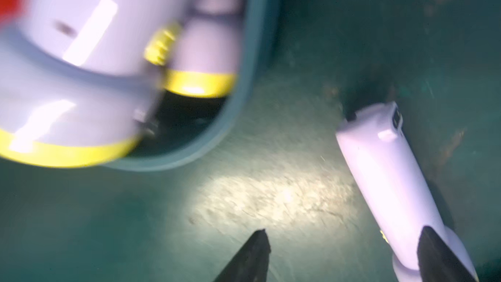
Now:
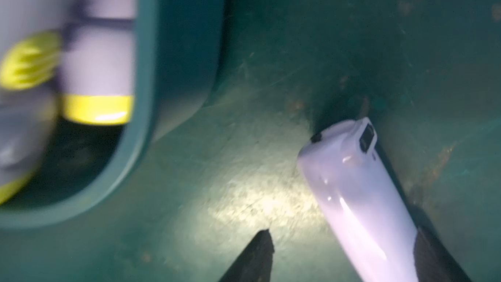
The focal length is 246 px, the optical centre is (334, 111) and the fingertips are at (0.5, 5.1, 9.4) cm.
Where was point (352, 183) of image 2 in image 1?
[384, 155]
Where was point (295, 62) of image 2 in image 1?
[333, 53]
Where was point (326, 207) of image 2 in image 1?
[358, 175]
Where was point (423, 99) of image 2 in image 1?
[441, 89]
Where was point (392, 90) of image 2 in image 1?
[415, 80]
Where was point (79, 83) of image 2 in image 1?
[185, 62]
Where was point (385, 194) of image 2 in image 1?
[409, 167]
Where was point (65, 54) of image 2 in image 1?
[179, 40]
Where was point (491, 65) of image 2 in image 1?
[500, 62]
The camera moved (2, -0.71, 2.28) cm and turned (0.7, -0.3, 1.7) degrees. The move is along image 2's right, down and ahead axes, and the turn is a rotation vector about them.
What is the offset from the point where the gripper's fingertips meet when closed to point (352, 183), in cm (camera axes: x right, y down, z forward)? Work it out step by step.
Match in image 1: (384, 155)
Lens distortion: small
Without the rotation = (384, 155) rotated by (-0.7, 0.3, -1.7) degrees = (387, 157)
Parallax in x = 387 - 352 = 35 px
Pixels from centre = 387 - 334 = 53 px
Depth = (focal length × move right - pixels from centre × move ahead) / parallax = (246 × 2 - 53 × 2.28) / 35 = (492 - 120.84) / 35 = 371.16 / 35 = 10.6 cm
Right of the camera ≈ 0.8 cm
Down from the camera ≈ 2.9 cm
Offset = (right, down, depth) - fingertips = (0.8, 2.9, 10.6) - (0.5, 5.1, 9.4) = (0.3, -2.2, 1.2) cm
Between the fingers? no
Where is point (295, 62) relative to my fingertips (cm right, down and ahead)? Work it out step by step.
Match in image 1: (333, 53)
Lens distortion: small
Without the rotation = (333, 53) rotated by (-0.7, 0.3, -1.7) degrees = (333, 56)
Parallax in x = 333 - 295 = 38 px
Pixels from centre = 333 - 334 = -1 px
Depth = (focal length × move right - pixels from centre × move ahead) / parallax = (246 × 2 - (-1) × 2.28) / 38 = (492 - (-2.28)) / 38 = 494.28 / 38 = 13.0 cm
Right of the camera ≈ -2.0 cm
Down from the camera ≈ -2.4 cm
Offset = (right, down, depth) - fingertips = (-2.0, -2.4, 13.0) - (0.5, 5.1, 9.4) = (-2.5, -7.5, 3.6) cm
Between the fingers? no
